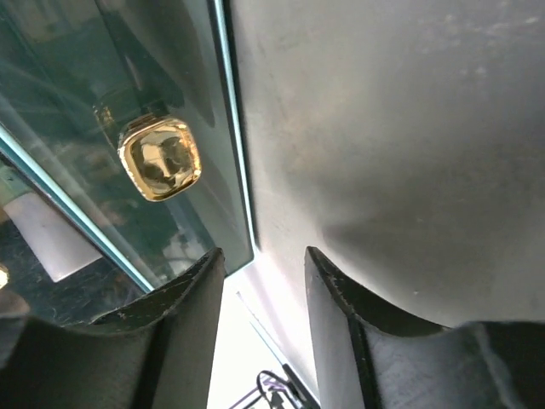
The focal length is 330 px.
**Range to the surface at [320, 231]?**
Close to 14.9 centimetres.

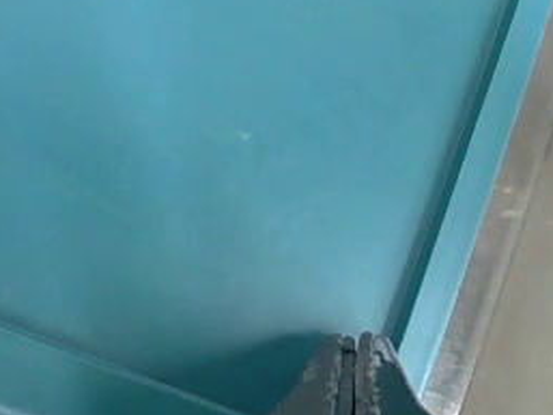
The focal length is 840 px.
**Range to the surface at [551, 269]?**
Close to 34.7 centimetres.

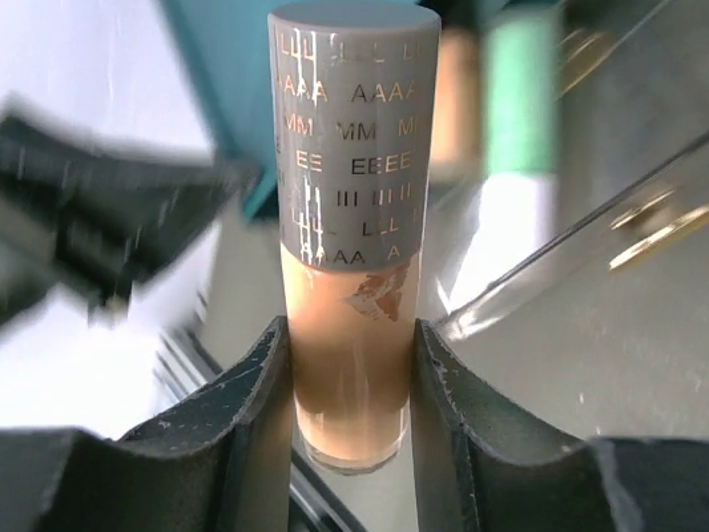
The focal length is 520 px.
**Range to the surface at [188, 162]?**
Close to 26.8 centimetres.

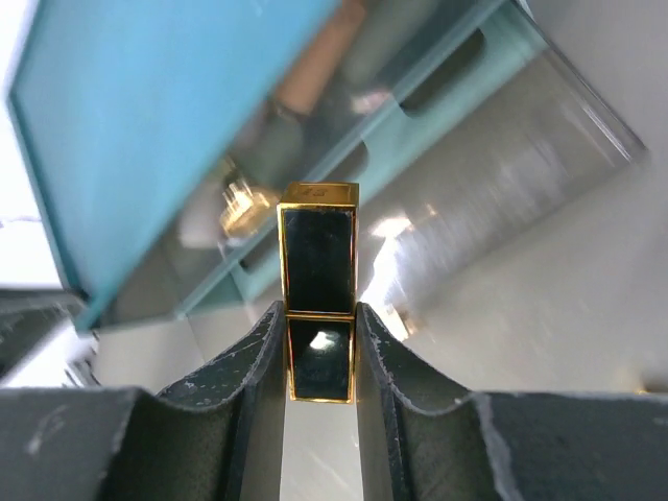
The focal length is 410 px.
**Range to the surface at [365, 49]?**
Close to 21.1 centimetres.

